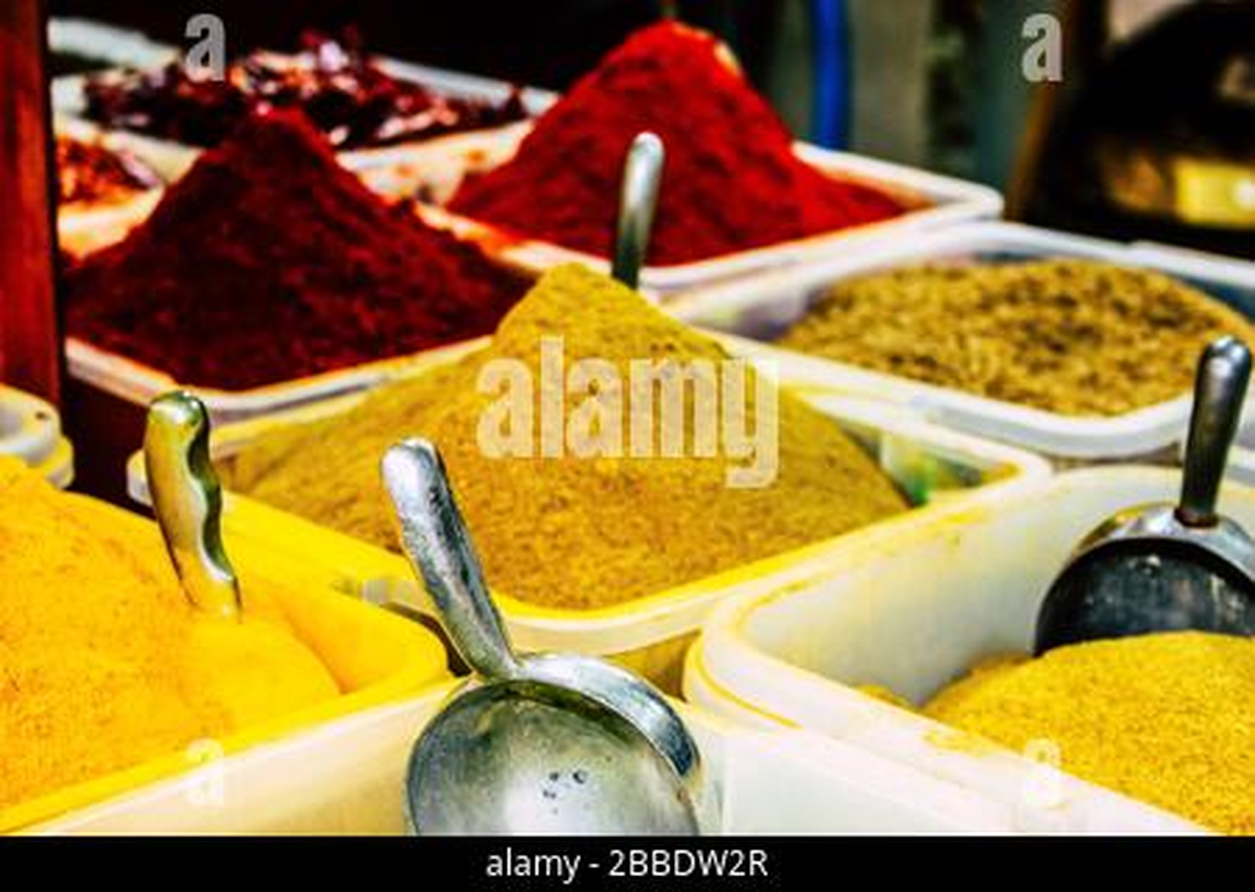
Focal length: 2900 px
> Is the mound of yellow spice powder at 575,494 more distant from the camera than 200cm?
nope
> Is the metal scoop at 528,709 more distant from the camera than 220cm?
nope
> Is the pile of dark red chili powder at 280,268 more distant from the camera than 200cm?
nope
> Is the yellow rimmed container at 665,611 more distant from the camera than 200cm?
nope
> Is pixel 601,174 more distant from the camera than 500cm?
nope
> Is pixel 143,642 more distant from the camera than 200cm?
nope
